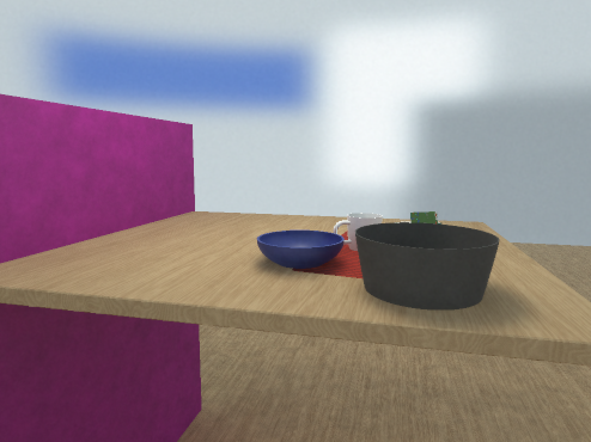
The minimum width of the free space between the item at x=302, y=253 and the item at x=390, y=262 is 6.5 centimeters.
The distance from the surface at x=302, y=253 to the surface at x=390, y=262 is 20.2 centimeters.
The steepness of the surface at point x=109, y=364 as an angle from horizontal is 90 degrees.
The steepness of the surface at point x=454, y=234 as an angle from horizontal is 81 degrees.
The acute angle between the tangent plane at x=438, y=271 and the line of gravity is 11 degrees.
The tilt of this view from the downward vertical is 81 degrees.
